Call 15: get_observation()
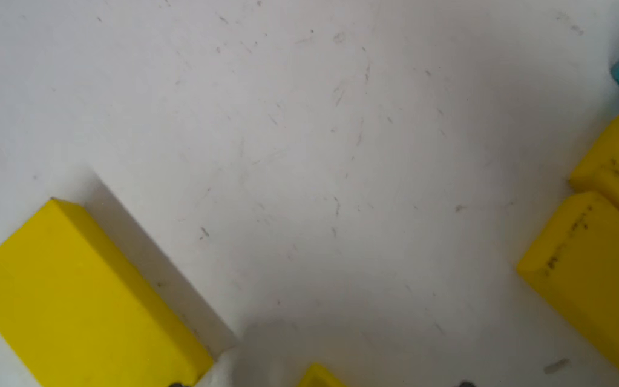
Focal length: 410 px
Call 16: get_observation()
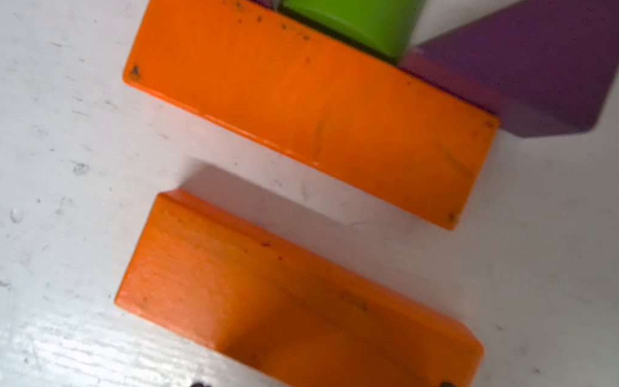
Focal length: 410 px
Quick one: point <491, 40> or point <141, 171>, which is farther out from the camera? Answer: point <141, 171>
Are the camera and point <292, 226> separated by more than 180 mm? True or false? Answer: false
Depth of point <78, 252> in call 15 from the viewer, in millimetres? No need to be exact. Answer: 109 mm
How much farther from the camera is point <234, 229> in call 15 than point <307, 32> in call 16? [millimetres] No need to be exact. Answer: 29 mm
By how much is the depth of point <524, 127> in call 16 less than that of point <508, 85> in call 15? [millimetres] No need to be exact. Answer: 36 mm
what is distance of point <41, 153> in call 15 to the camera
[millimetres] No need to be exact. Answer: 126 mm
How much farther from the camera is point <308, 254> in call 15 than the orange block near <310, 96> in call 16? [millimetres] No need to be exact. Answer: 27 mm
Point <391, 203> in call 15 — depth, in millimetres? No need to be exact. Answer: 127 mm
